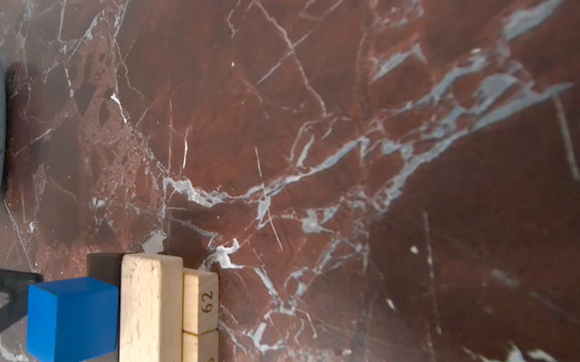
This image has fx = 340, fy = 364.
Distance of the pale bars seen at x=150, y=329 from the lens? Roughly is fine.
5 in
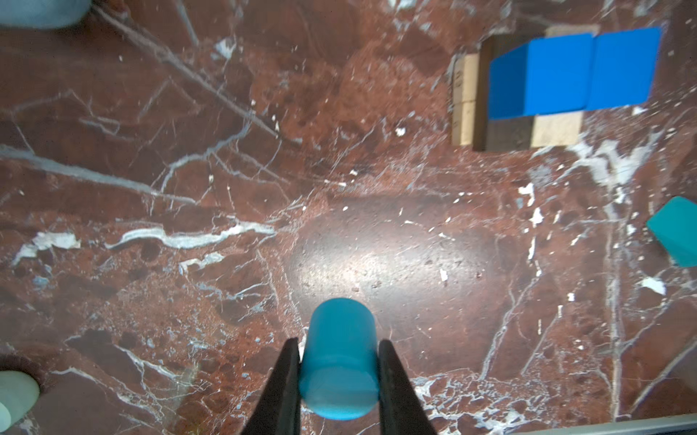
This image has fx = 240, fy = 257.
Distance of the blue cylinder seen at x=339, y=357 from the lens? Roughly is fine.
3 in
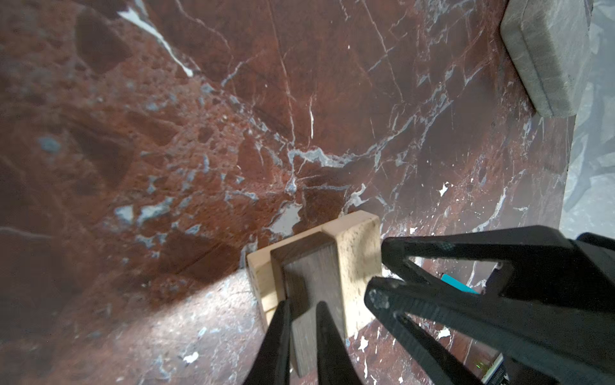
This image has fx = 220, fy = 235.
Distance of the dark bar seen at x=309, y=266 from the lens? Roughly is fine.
4 in
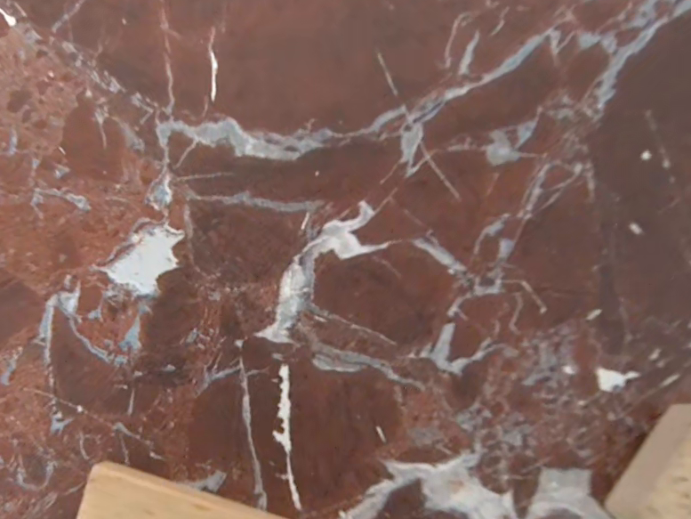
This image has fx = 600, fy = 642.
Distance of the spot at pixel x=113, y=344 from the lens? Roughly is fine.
6 in
